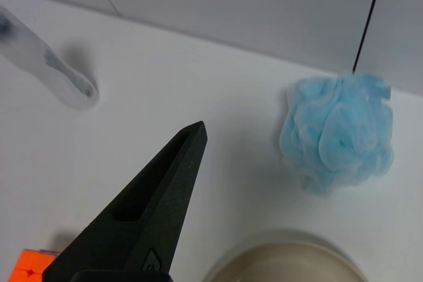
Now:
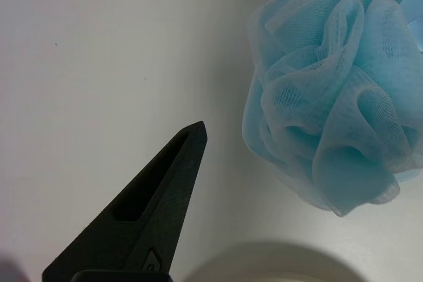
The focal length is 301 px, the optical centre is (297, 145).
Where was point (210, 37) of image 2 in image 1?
[249, 111]
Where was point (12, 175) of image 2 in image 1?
[107, 187]
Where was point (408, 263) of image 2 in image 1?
[376, 252]
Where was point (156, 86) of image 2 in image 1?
[213, 136]
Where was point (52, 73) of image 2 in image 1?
[149, 127]
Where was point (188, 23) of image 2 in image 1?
[237, 104]
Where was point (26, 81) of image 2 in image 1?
[132, 131]
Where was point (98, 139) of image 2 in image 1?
hidden
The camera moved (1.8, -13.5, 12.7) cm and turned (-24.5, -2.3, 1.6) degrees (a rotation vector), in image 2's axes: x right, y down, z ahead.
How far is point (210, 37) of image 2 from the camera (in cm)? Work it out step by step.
Match in image 1: (249, 111)
Lens distortion: small
Corrected for the turn = (249, 111) rotated by (24.5, 2.3, -1.6) degrees = (252, -33)
Parallax in y = -33 - 37 = -70 px
Pixels from centre = -33 - 145 = -178 px
Depth = (focal length * move down - pixels from centre * move ahead) / parallax = (301 * (-13.5) - (-178) * 12.7) / (-70) = (-4063.5 - (-2260.6)) / (-70) = -1802.9 / (-70) = 25.8 cm
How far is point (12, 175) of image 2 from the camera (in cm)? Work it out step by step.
Match in image 1: (107, 187)
Lens distortion: small
Corrected for the turn = (107, 187) rotated by (24.5, 2.3, -1.6) degrees = (118, 61)
Parallax in y = 61 - 175 = -114 px
Pixels from centre = 61 - 145 = -84 px
Depth = (focal length * move down - pixels from centre * move ahead) / parallax = (301 * (-13.5) - (-84) * 12.7) / (-114) = (-4063.5 - (-1066.8)) / (-114) = -2996.7 / (-114) = 26.3 cm
